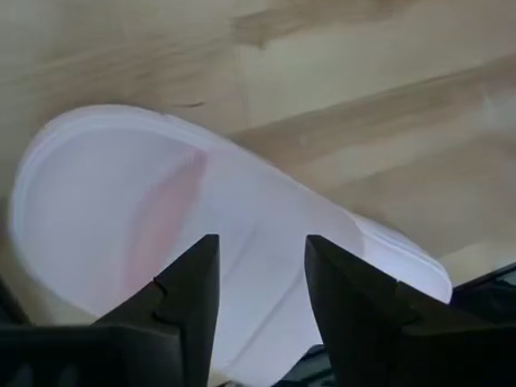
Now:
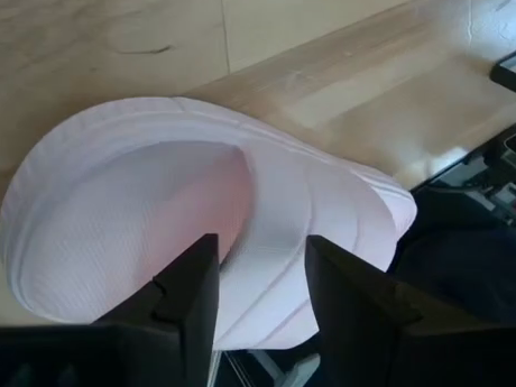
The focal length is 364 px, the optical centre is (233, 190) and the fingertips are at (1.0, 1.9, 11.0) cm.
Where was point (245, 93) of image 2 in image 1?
[263, 146]
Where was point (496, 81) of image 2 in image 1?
out of view
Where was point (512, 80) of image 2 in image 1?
out of view
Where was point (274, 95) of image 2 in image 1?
[290, 151]
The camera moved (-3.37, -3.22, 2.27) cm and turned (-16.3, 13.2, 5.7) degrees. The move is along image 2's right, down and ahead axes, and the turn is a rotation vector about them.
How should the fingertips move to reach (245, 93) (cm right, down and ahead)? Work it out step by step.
In image 1: (263, 146)
Lens distortion: small
With the camera's turn undone = (263, 146) rotated by (16.3, -13.2, -5.7) degrees = (167, 34)
Parallax in x = 167 - 245 = -78 px
Pixels from centre = 167 - 233 = -66 px
Depth = (focal length * move right - pixels from centre * move ahead) / parallax = (364 * (-3.37) - (-66) * 2.27) / (-78) = (-1226.68 - (-149.82)) / (-78) = -1076.86 / (-78) = 13.8 cm
Right of the camera = (x - centre x) * depth / focal length = (245 - 233) * 13.8 / 364 = 0.5 cm
Down from the camera = (y - centre y) * depth / focal length = (93 - 190) * 13.8 / 364 = -3.7 cm
From the fingertips = (right, down, depth) - fingertips = (0.5, -3.7, 13.8) - (1.0, 1.9, 11.0) = (-0.5, -5.6, 2.8) cm
Would the fingertips close on that exact spot? no
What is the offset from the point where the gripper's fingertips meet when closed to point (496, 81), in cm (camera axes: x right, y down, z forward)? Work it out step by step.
In image 1: out of view, so can't triangulate
Depth ~ 24.8 cm
Right of the camera ~ 18.1 cm
Down from the camera ~ -7.5 cm
From the fingertips = (right, down, depth) - fingertips = (18.1, -7.5, 24.8) - (1.0, 1.9, 11.0) = (17.1, -9.4, 13.8) cm
Would the fingertips close on that exact spot? no
